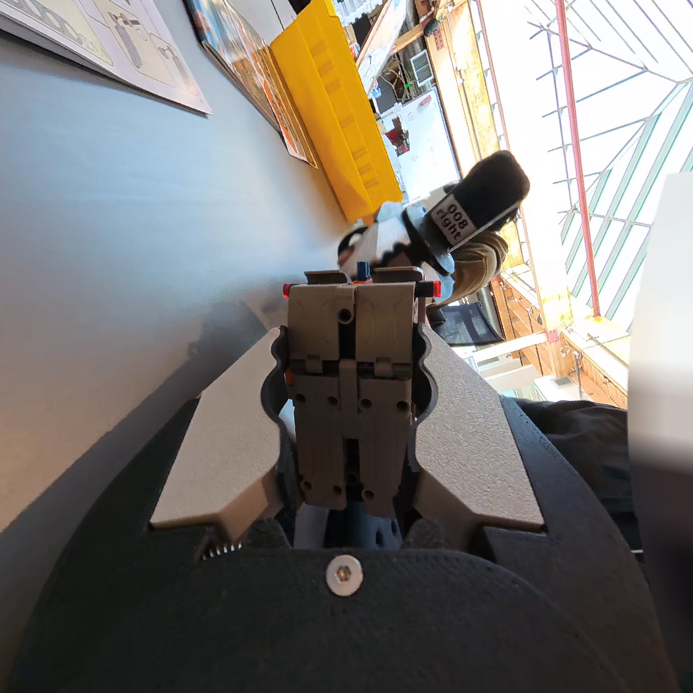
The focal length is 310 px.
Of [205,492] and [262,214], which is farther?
[262,214]

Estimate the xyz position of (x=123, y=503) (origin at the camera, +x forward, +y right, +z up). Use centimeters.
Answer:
(6.5, -4.6, -3.2)

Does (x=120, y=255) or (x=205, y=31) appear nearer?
(x=120, y=255)

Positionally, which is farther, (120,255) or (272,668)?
(120,255)

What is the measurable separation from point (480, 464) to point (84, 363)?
0.111 meters

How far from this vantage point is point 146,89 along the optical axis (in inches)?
6.45

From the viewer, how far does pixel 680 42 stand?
434.3 cm

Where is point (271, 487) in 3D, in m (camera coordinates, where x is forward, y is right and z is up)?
(0.070, -0.017, -0.032)

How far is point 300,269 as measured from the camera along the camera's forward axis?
27.9cm

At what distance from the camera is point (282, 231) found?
0.269m

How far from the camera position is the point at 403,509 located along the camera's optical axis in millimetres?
139

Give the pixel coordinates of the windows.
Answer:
[628,115]

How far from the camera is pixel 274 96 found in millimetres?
388

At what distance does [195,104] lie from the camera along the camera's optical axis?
0.674 ft

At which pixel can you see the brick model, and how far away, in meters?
(352, 387), 0.134 meters

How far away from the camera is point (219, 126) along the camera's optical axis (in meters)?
0.229

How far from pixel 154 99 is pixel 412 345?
0.185 metres

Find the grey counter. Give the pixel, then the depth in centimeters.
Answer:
(100, 232), 11.4 centimeters

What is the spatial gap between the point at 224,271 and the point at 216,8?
11.89 inches

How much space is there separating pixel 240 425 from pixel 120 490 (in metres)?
0.027
